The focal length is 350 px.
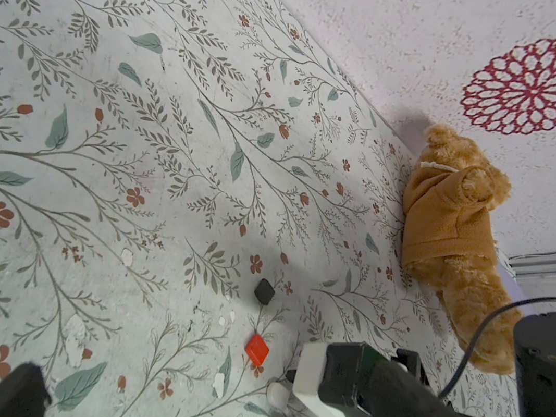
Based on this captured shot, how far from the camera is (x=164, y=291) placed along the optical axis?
254 millimetres

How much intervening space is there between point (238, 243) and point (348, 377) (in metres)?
0.15

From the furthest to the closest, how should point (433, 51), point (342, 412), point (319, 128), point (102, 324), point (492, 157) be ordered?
1. point (492, 157)
2. point (433, 51)
3. point (319, 128)
4. point (102, 324)
5. point (342, 412)

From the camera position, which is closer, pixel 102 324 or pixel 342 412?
pixel 342 412

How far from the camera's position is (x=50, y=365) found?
0.19 metres

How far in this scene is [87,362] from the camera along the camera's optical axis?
8.15 inches

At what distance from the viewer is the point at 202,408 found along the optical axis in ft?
0.85

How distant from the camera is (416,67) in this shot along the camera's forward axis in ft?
1.80

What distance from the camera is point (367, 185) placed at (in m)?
0.49

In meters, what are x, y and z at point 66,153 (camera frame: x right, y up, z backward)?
(-0.149, 0.036, -0.223)

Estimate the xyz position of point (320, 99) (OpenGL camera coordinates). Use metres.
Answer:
(0.051, 0.133, -0.458)

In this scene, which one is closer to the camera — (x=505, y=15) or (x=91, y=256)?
(x=91, y=256)

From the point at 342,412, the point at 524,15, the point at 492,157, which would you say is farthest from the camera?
the point at 492,157

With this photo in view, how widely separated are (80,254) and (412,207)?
0.43m

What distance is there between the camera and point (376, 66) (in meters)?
0.55

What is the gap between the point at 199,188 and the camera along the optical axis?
0.980ft

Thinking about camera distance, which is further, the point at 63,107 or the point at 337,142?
the point at 337,142

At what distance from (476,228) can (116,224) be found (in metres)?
0.43

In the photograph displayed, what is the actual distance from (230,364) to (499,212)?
72.0 centimetres

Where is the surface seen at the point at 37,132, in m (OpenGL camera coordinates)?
(-0.163, 0.048, -0.211)

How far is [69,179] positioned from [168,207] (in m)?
0.08

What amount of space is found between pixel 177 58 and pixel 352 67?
319 millimetres

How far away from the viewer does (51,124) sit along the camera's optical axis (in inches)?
8.62
